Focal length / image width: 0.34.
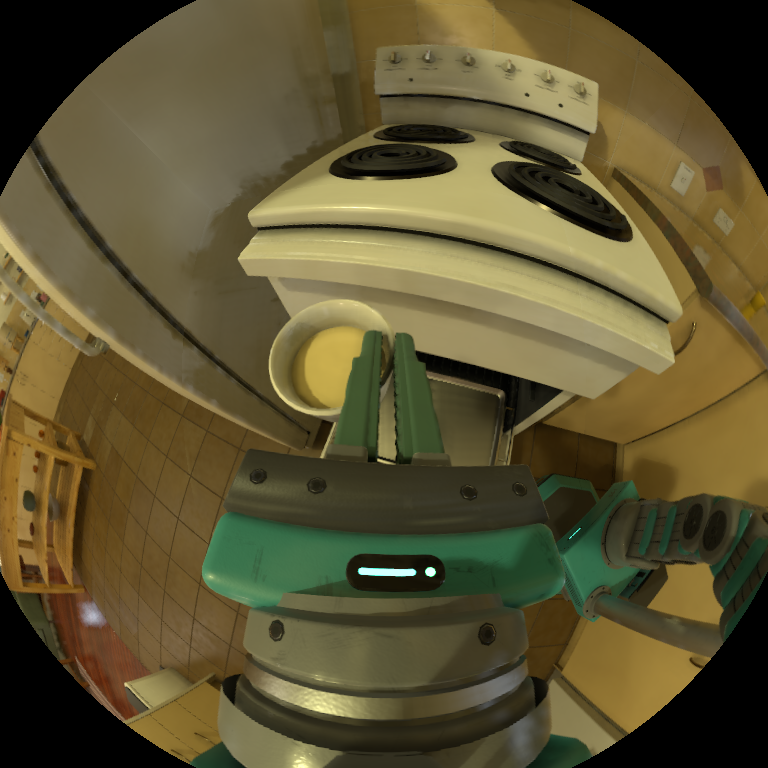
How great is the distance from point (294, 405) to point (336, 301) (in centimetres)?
7.8

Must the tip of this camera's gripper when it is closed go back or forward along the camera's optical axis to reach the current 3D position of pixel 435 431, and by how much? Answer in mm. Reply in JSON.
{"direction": "back", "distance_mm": 77}

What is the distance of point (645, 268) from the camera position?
159mm

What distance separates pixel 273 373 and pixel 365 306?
0.245 ft

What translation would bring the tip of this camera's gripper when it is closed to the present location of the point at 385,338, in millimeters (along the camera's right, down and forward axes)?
(-1, -3, 1)

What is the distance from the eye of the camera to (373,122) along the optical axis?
53.6cm

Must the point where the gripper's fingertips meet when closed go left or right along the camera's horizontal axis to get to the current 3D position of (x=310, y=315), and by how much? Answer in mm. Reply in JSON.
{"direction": "left", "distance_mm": 55}

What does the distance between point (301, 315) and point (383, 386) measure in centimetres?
7.9

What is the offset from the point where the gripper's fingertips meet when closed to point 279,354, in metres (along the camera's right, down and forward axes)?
(-0.073, 0.007, -0.002)

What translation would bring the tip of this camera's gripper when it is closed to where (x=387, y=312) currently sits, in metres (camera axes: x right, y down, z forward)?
(0.002, -0.065, 0.157)

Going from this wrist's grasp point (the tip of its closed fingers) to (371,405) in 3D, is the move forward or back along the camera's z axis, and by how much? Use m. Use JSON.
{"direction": "back", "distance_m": 0.067}

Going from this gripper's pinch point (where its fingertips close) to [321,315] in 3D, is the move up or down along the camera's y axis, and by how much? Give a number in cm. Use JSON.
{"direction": "up", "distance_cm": 2.3}

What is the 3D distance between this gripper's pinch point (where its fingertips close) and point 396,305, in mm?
155

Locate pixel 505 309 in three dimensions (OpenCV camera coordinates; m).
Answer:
(0.111, -0.068, 0.211)

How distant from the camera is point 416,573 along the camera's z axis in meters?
0.04

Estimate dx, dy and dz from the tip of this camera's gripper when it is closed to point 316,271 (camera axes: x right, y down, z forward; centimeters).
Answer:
(-7.2, -9.0, 7.8)

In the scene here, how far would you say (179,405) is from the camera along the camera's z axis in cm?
115.0

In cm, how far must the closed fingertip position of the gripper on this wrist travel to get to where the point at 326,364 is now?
4.6

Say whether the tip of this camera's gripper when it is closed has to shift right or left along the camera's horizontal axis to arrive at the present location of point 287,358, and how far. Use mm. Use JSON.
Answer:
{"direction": "left", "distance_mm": 71}

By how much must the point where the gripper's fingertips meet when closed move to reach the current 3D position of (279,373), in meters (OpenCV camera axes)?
(-0.071, 0.020, -0.006)
